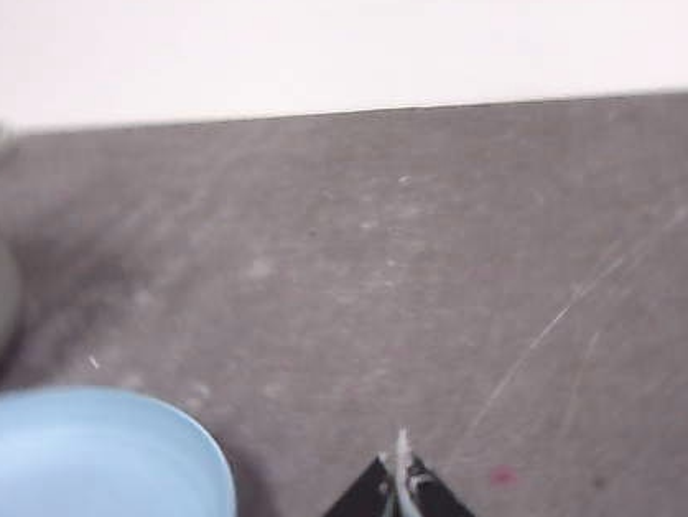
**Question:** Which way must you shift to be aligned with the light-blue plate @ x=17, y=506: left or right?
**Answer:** Left.

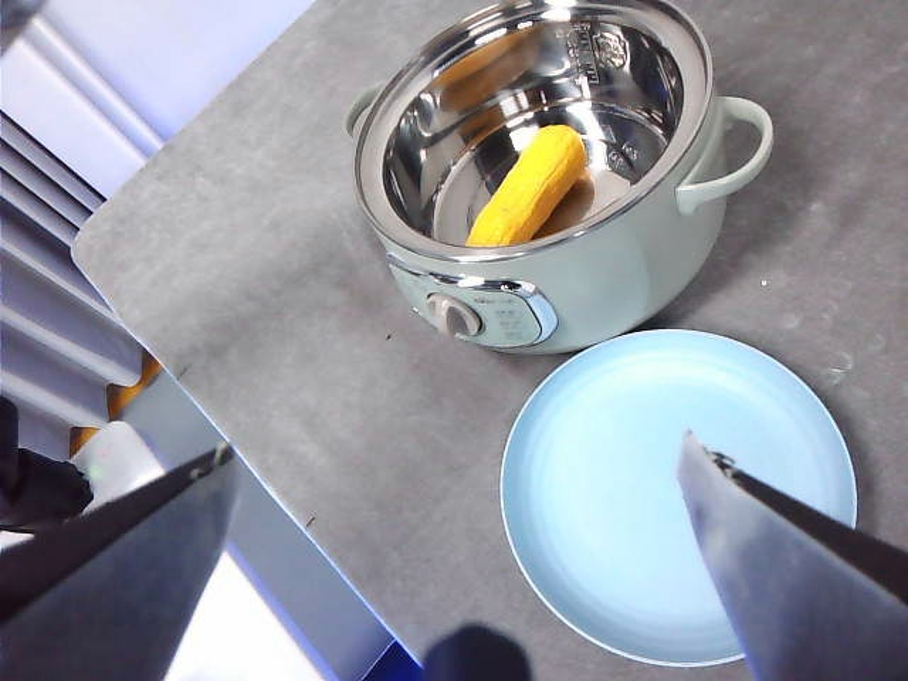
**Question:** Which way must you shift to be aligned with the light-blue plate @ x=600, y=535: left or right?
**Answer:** Right.

